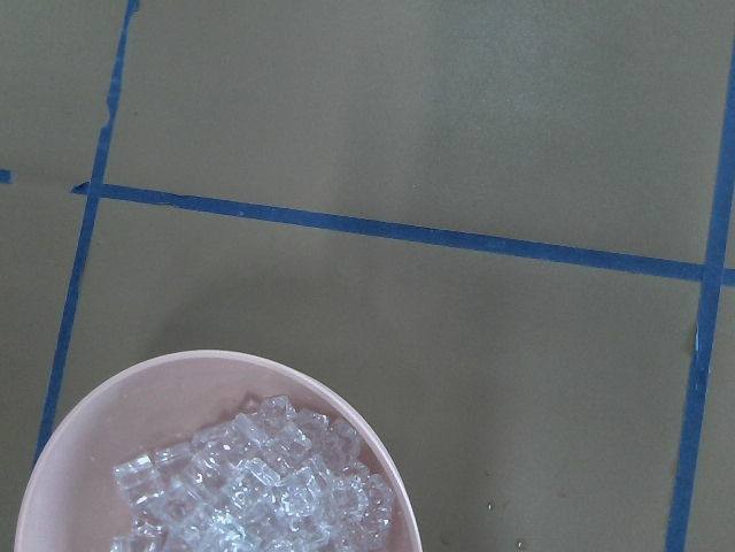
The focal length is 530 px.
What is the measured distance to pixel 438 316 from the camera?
13.00 inches

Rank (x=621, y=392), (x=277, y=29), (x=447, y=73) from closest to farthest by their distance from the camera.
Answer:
(x=621, y=392) → (x=447, y=73) → (x=277, y=29)

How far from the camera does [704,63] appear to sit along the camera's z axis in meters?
0.316

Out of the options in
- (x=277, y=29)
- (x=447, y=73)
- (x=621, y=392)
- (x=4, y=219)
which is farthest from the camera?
(x=4, y=219)

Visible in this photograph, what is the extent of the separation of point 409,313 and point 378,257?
4.1 centimetres

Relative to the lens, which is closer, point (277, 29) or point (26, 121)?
point (277, 29)

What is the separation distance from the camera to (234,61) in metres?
0.369

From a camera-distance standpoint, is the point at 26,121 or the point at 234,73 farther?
the point at 26,121

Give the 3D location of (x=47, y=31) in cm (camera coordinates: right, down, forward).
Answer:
(-24.2, -18.3, 39.8)

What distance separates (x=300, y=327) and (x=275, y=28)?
0.206 m

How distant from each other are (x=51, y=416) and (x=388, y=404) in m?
0.239

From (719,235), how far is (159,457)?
13.92 inches

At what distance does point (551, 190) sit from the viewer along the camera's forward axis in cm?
32.5

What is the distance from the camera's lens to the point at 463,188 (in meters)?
0.334

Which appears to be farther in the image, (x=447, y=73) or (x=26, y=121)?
(x=26, y=121)

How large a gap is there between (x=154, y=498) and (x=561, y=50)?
364 millimetres

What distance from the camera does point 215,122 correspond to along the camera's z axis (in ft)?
1.205

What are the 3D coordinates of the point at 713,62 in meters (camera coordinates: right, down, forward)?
(0.206, -0.126, 0.315)

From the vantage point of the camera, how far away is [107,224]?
375 mm

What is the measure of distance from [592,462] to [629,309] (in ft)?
0.301

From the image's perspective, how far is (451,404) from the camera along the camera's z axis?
32.4 centimetres

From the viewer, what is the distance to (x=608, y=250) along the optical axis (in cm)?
31.6

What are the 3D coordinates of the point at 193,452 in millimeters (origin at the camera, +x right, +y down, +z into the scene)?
(-104, 105, 313)
